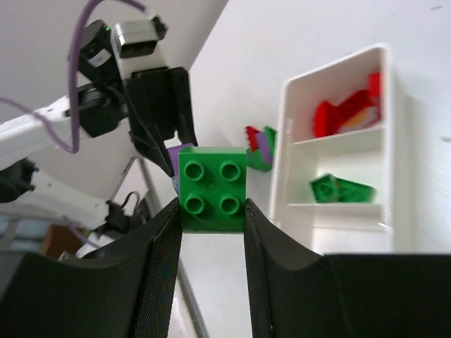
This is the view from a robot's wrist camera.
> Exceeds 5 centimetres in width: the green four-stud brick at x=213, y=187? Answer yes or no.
No.
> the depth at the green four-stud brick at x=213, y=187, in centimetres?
12.7 centimetres.
